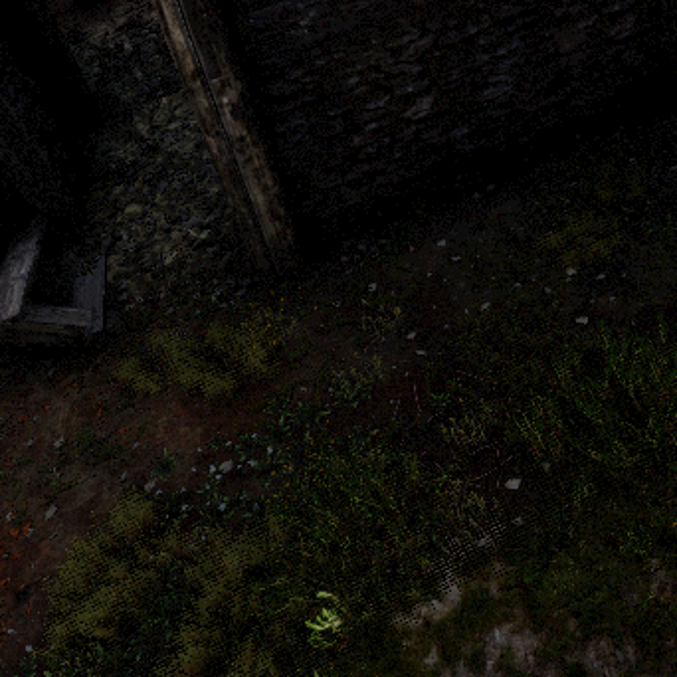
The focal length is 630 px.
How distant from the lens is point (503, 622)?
382cm

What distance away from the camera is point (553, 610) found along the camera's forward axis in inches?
147

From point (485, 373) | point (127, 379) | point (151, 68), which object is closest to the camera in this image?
point (485, 373)

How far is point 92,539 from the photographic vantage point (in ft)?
18.1

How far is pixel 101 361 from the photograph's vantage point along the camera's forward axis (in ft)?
23.1

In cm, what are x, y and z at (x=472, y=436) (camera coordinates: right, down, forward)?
(104, 72, 488)

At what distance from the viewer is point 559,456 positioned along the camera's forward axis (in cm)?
428

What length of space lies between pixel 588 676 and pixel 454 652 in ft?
2.45

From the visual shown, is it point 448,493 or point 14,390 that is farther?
point 14,390

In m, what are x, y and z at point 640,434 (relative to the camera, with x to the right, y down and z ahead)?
(1.93, 0.60, 3.93)

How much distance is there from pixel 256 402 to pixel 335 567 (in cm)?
191

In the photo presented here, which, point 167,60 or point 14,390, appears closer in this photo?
point 14,390

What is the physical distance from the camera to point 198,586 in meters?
4.75

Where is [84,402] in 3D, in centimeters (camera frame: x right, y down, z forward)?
(-247, 58, 675)

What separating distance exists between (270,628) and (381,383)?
2.09 meters

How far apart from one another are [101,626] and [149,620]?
37 cm

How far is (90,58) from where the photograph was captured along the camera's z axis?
470 inches

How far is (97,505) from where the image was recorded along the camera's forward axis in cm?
577

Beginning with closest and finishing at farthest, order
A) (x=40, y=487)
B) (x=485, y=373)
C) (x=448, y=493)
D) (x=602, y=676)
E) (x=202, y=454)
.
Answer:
(x=602, y=676), (x=448, y=493), (x=485, y=373), (x=202, y=454), (x=40, y=487)

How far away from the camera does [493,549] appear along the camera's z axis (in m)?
4.23

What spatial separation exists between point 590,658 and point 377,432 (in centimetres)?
217

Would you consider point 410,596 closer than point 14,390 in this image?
Yes

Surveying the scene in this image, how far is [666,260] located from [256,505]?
3.99 m
